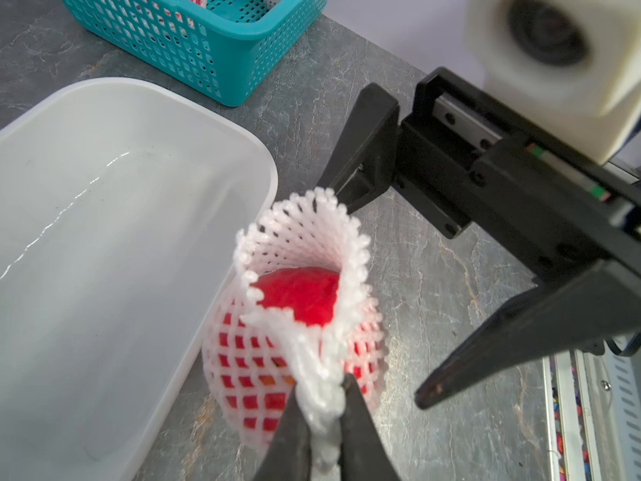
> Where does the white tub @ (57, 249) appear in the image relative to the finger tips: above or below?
above
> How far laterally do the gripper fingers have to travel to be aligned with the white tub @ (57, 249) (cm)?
left by 19.6 cm
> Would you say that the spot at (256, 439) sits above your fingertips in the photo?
no
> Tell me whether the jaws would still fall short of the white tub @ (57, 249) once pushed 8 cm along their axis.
yes
